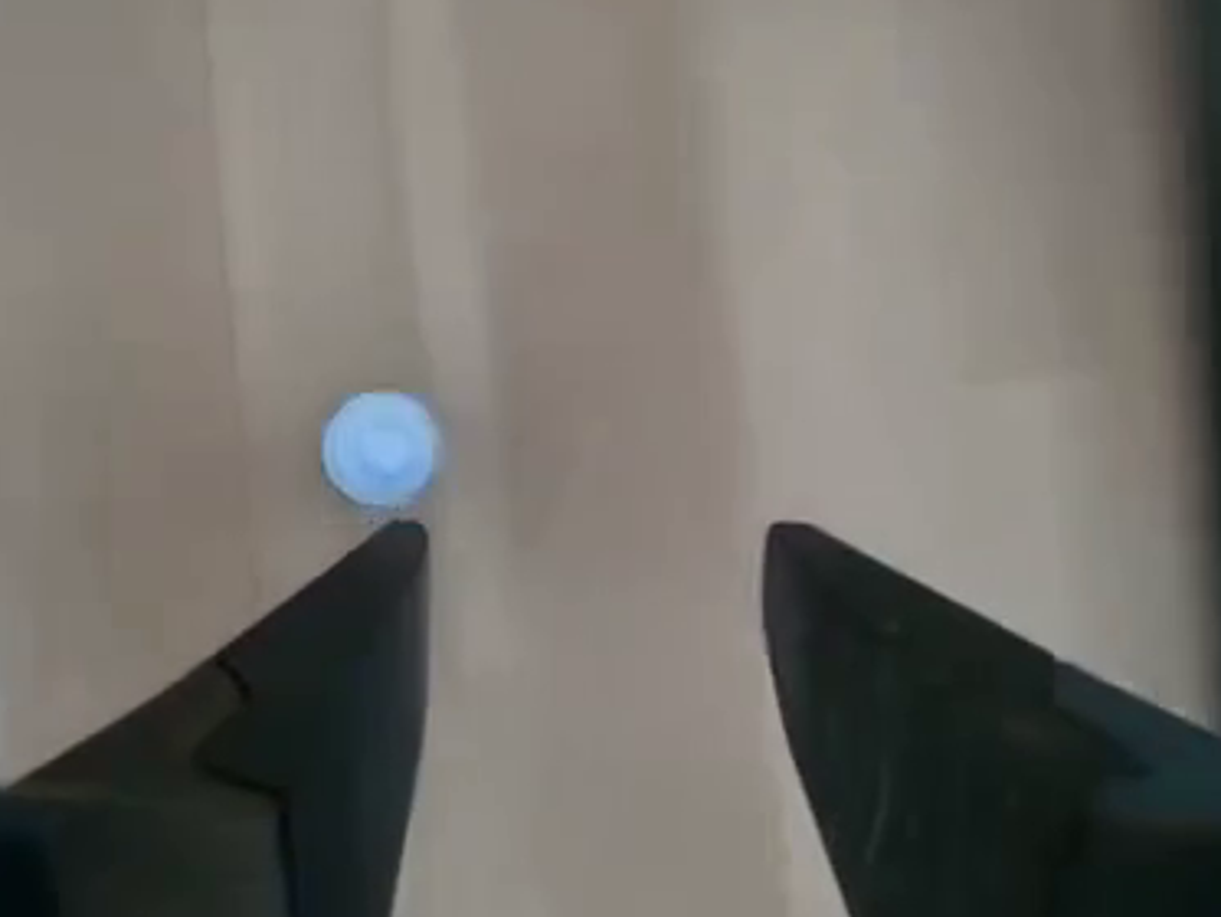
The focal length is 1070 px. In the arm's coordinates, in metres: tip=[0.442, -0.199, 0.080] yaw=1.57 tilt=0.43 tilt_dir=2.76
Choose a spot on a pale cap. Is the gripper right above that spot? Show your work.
Pale cap: pixel (381, 450)
Where the gripper would land: (452, 518)
Offset right in the image: about -0.013 m
Offset up in the image: about 0.013 m
Image right, in the arm's axes = (cos(yaw), sin(yaw)) = (cos(1.57), sin(1.57)) = (0.001, 1.000)
Image up, in the arm's axes = (-sin(yaw), cos(yaw)) = (-1.000, 0.001)
Move = offset right * image right + offset up * image up = -0.013 * (0.001, 1.000) + 0.013 * (-1.000, 0.001) = (-0.013, -0.013) m
Goal = tip + move = (0.442, -0.199) + (-0.013, -0.013) = (0.429, -0.212) m
Distance to move = sqrt((-0.013)^2 + (-0.013)^2) = 0.018 m
Lined up (within 0.02 m)? 0.018 < 0.02, so yes
